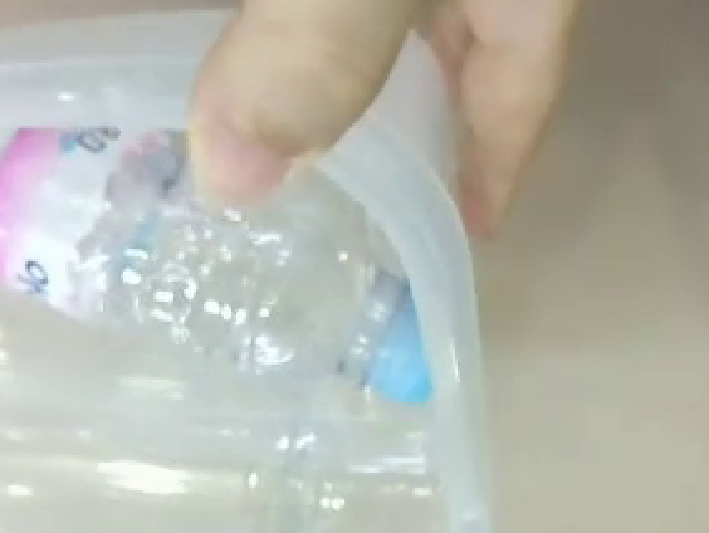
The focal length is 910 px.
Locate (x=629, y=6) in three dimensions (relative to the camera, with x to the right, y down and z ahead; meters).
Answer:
(0.107, -0.105, 0.344)

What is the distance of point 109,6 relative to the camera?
40.0cm

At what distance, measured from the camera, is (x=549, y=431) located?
451mm

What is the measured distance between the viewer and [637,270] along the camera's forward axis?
39.6 cm

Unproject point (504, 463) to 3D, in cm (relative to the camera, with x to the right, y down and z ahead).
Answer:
(7.8, 10.3, 46.8)

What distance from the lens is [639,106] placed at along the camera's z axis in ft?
1.187

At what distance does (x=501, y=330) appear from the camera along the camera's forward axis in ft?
1.411

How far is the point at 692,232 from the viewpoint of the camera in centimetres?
38.1

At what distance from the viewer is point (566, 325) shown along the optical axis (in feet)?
1.375

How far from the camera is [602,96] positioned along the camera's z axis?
0.364 meters

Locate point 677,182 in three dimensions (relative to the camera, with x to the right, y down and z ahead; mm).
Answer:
(136, -38, 372)

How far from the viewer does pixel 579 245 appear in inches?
15.68
